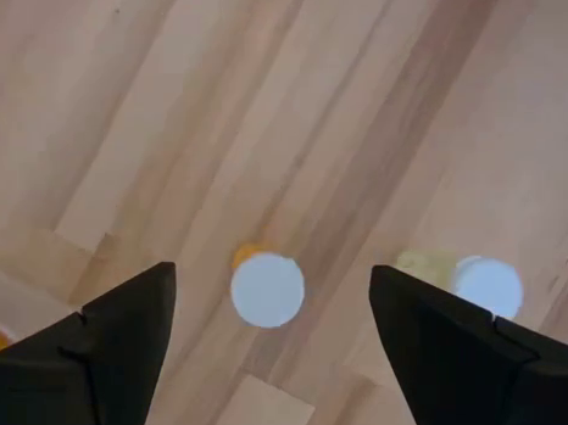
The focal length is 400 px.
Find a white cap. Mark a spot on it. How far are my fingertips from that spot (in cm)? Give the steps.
Where the fingertips would meet: pixel (280, 287), depth: about 11.0 cm
White cap: pixel (267, 283), depth: about 13.7 cm
Ahead = object depth - fingertip depth = 13.7 - 11.0 = 2.7 cm
Right of the fingertips: about -0.2 cm
Down from the fingertips: about 0.3 cm
Total distance = sqrt(ahead^2 + right^2 + down^2) = sqrt(2.7^2 + (-0.2)^2 + 0.3^2) = 2.7 cm
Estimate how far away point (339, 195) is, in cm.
20.1
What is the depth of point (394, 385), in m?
0.209
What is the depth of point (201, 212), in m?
0.196
